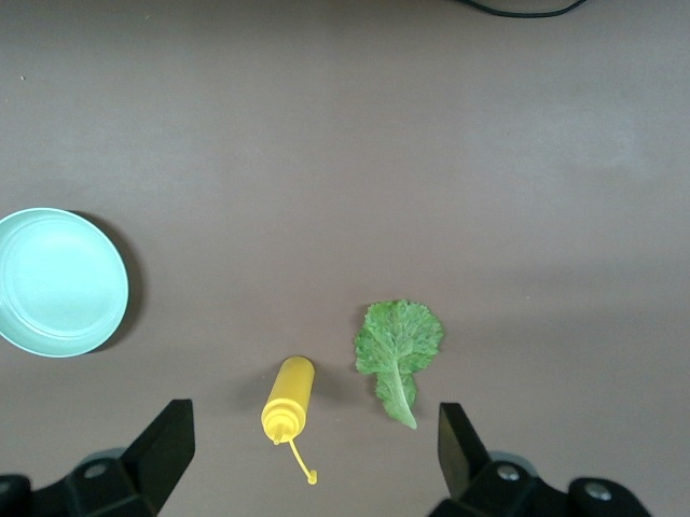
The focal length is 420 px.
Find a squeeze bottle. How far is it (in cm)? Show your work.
Location: (287, 401)
Endpoints: (261, 421), (306, 420)
Apparent span = sqrt((306 - 261)^2 + (421 - 420)^2) = 45 px
True span ≈ 4.8 cm
Depth = focal length * true span / apparent span = 420 * 4.8 / 45 = 44.8 cm
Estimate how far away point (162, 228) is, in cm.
55.2
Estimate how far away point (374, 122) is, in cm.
53.2
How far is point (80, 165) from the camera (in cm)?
54.1
